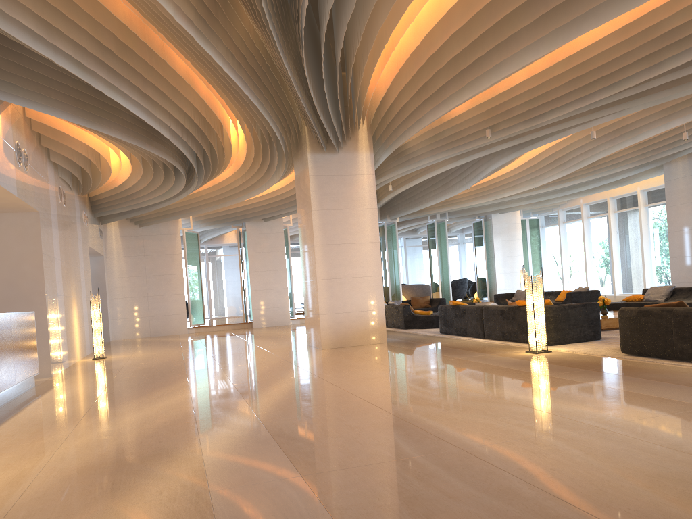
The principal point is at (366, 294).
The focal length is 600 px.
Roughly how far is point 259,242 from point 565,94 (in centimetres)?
1287

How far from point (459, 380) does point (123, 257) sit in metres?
15.5

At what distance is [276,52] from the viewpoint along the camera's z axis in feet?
21.7

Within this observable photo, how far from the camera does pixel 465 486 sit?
3002mm

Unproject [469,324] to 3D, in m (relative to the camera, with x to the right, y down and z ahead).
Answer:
(1.85, 0.54, 10.83)

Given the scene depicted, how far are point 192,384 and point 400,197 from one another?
1321 cm

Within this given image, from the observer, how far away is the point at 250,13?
234 inches

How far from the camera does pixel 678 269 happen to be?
14536 millimetres

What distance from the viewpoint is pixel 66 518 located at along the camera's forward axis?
2949mm

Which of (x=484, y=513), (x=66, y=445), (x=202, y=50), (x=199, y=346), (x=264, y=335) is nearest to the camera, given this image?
(x=484, y=513)

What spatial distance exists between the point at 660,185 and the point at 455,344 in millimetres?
11737

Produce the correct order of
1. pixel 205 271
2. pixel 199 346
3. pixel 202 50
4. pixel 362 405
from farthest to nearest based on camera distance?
pixel 205 271 → pixel 199 346 → pixel 202 50 → pixel 362 405

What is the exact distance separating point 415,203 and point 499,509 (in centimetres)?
1715

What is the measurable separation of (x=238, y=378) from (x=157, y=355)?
501cm

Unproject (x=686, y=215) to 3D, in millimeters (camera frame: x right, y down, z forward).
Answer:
(7566, -1851, 14191)

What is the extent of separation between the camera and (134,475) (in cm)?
362

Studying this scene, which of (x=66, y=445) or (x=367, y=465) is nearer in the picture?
(x=367, y=465)

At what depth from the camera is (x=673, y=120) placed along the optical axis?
1067cm

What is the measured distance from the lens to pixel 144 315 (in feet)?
62.7

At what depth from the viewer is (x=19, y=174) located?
832 centimetres

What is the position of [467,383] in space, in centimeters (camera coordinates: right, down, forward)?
(102, 90, 604)

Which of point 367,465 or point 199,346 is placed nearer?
point 367,465
